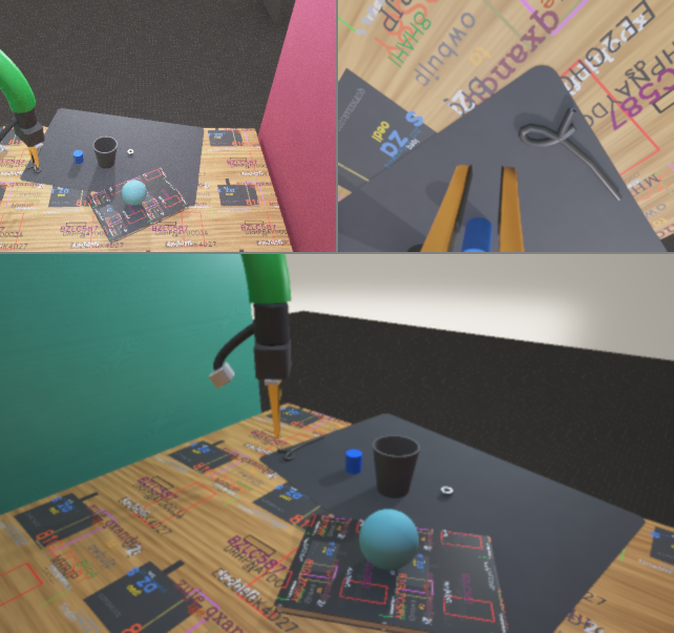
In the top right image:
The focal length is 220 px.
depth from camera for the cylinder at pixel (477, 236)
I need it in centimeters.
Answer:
19.9 centimeters.
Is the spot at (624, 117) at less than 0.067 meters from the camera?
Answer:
No.
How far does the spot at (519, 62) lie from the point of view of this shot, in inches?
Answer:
5.7 inches.
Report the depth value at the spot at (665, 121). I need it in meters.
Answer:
0.165 meters.
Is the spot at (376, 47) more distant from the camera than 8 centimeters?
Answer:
Yes.
